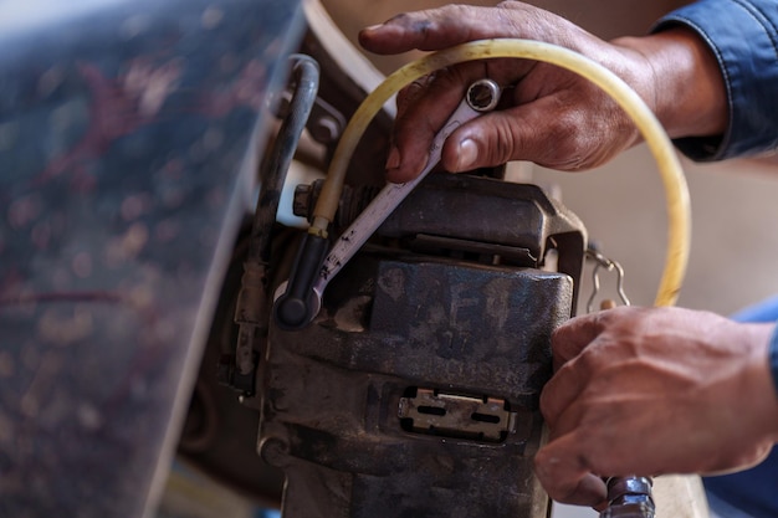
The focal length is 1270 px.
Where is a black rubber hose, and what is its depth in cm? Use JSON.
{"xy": [282, 155], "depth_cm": 57.1}
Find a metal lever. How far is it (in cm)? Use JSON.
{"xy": [370, 219], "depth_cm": 55.6}
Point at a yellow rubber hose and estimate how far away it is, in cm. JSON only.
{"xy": [571, 65], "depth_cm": 52.6}
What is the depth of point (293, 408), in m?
0.560
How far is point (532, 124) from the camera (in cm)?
56.5
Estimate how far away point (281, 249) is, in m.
0.659
